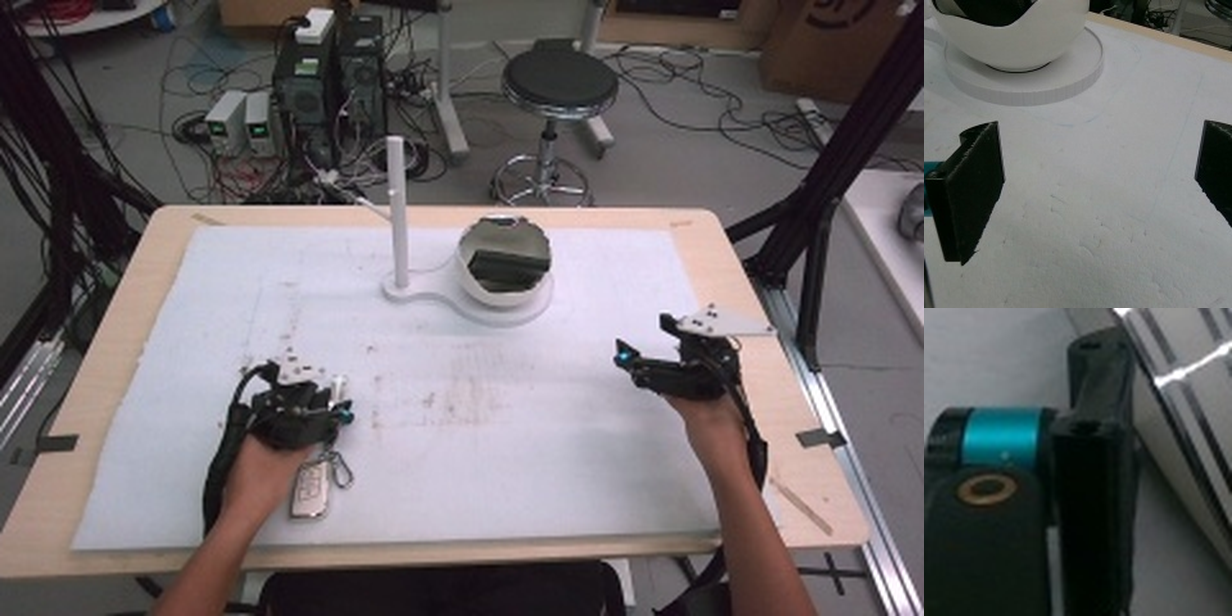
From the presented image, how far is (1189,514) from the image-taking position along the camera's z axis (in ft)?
0.349

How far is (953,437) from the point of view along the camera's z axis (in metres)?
0.080

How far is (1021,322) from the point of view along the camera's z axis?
0.122m

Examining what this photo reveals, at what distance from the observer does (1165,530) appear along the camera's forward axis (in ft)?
0.360

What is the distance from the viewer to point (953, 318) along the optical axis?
0.124 m

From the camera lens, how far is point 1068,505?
0.239ft

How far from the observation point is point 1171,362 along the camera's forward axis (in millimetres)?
89
